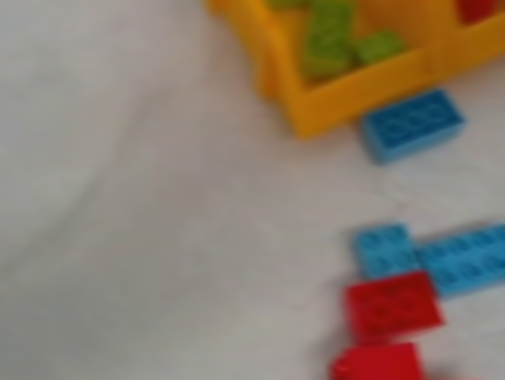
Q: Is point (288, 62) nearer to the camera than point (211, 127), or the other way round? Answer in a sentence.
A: When point (211, 127) and point (288, 62) are compared by distance to the camera, the closer is point (288, 62).
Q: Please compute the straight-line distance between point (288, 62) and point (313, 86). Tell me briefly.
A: Straight-line distance, point (288, 62) to point (313, 86): 7.5 cm.
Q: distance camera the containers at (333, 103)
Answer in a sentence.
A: Measured from the camera, the containers at (333, 103) are 37.2 cm away.
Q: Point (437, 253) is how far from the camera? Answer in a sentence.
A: Relative to the camera, point (437, 253) sits at a depth of 34.9 cm.
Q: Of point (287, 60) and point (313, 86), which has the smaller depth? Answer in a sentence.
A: Comparing point (287, 60) and point (313, 86), the smaller distance from the camera belongs to point (287, 60).
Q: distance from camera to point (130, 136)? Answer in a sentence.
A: Point (130, 136) sits 40.0 cm from the camera.
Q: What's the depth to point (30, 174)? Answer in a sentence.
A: Point (30, 174) sits 38.5 cm from the camera.
